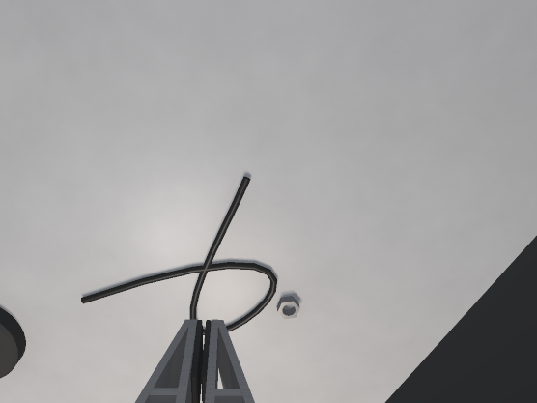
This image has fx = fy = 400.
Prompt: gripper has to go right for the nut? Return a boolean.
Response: true

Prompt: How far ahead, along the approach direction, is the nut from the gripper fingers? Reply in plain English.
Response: Approx. 9.6 inches.

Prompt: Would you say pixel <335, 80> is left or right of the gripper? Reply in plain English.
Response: The answer is right.

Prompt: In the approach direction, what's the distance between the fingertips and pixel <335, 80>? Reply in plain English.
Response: Pixel <335, 80> is 9.9 inches ahead.

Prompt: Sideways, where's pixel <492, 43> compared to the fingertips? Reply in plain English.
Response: Best guess: 8.1 inches right.

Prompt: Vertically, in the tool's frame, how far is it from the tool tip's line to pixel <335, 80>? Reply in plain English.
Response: It's 1.9 inches up.

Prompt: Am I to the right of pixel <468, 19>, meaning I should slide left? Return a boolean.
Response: false

